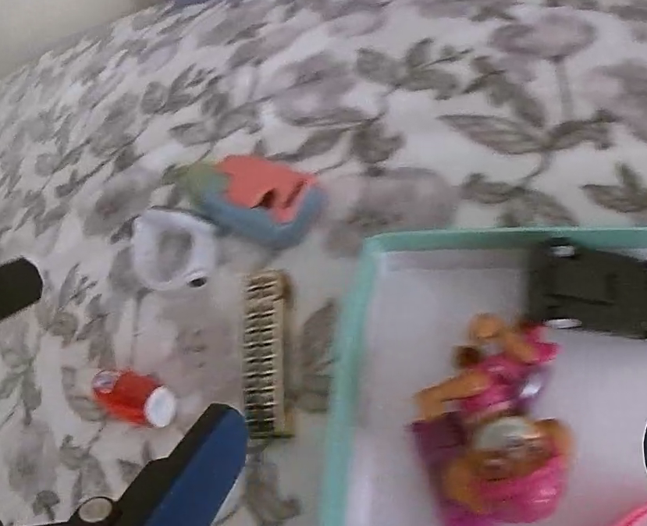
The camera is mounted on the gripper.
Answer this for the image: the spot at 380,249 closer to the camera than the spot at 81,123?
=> Yes.
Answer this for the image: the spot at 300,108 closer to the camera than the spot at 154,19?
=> Yes.
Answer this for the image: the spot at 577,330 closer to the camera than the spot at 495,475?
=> No.
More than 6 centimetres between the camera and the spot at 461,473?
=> Yes.
